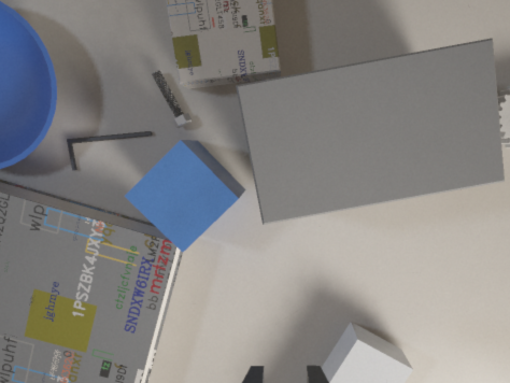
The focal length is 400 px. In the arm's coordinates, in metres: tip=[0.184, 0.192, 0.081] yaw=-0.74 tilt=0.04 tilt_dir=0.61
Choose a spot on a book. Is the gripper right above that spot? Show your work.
Book: at (47, 324)
Going straight down, the gripper lands at: (284, 271)
Offset right in the image: about -0.141 m
Offset up in the image: about -0.025 m
Image right, in the arm's axes = (cos(yaw), sin(yaw)) = (cos(-0.74), sin(-0.74)) = (0.738, -0.674)
Image up, in the arm's axes = (-sin(yaw), cos(yaw)) = (0.674, 0.738)
Move = offset right * image right + offset up * image up = -0.141 * (0.738, -0.674) + (-0.025) * (0.674, 0.738) = (-0.121, 0.077) m
Goal = tip + move = (0.184, 0.192) + (-0.121, 0.077) = (0.063, 0.269) m
Length of the move = sqrt((-0.121)^2 + 0.077^2) = 0.143 m
Lined up (within 0.02 m)? 0.143 >= 0.02, so no
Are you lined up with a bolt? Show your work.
Bolt: at (171, 100)
Going straight down, the gripper lands at: (284, 271)
Offset right in the image: about -0.066 m
Offset up in the image: about 0.108 m
Image right, in the arm's axes = (cos(yaw), sin(yaw)) = (cos(-0.74), sin(-0.74)) = (0.738, -0.674)
Image up, in the arm's axes = (-sin(yaw), cos(yaw)) = (0.674, 0.738)
Move = offset right * image right + offset up * image up = -0.066 * (0.738, -0.674) + 0.108 * (0.674, 0.738) = (0.024, 0.124) m
Goal = tip + move = (0.184, 0.192) + (0.024, 0.124) = (0.208, 0.316) m
Length of the move = sqrt(0.024^2 + 0.124^2) = 0.126 m
Lined up (within 0.02 m)? 0.126 >= 0.02, so no
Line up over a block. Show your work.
Block: at (185, 193)
Going straight down, the gripper lands at: (284, 271)
Offset right in the image: about -0.052 m
Offset up in the image: about 0.057 m
Image right, in the arm's axes = (cos(yaw), sin(yaw)) = (cos(-0.74), sin(-0.74)) = (0.738, -0.674)
Image up, in the arm's axes = (-sin(yaw), cos(yaw)) = (0.674, 0.738)
Move = offset right * image right + offset up * image up = -0.052 * (0.738, -0.674) + 0.057 * (0.674, 0.738) = (0.000, 0.077) m
Goal = tip + move = (0.184, 0.192) + (0.000, 0.077) = (0.184, 0.269) m
Length of the move = sqrt(0.000^2 + 0.077^2) = 0.077 m
Already lined up (within 0.02 m)? 0.077 >= 0.02, so no
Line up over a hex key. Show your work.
Hex key: at (100, 139)
Going straight down, the gripper lands at: (284, 271)
Offset right in the image: about -0.112 m
Offset up in the image: about 0.085 m
Image right, in the arm's axes = (cos(yaw), sin(yaw)) = (cos(-0.74), sin(-0.74)) = (0.738, -0.674)
Image up, in the arm's axes = (-sin(yaw), cos(yaw)) = (0.674, 0.738)
Move = offset right * image right + offset up * image up = -0.112 * (0.738, -0.674) + 0.085 * (0.674, 0.738) = (-0.025, 0.138) m
Goal = tip + move = (0.184, 0.192) + (-0.025, 0.138) = (0.159, 0.330) m
Length of the move = sqrt((-0.025)^2 + 0.138^2) = 0.140 m
Already lined up (within 0.02 m)? 0.140 >= 0.02, so no
